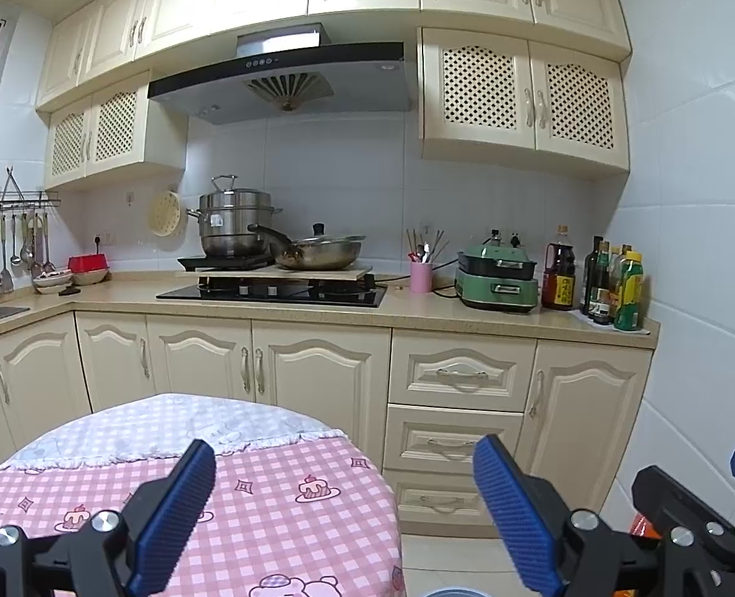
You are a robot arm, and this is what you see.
Operator: which one is more distant the spot at pixel column 242, row 203 or the spot at pixel column 341, row 146
Robot: The spot at pixel column 341, row 146
Operator: Could you check which is nearer to the camera, the spot at pixel column 97, row 392 or the spot at pixel column 556, row 477?
Robot: The spot at pixel column 556, row 477
Operator: From the camera, how far is the spot at pixel column 335, row 388 in cm? Roughly is fine.
Robot: About 107cm
Operator: Can you tell how far the spot at pixel column 283, row 242 is from the camera in cm? Roughly is fine.
Robot: About 112cm
Operator: Determine the distance from the spot at pixel column 335, row 388 to the spot at pixel column 526, row 70. Measure in cm. Roughly is fine.
Robot: About 124cm
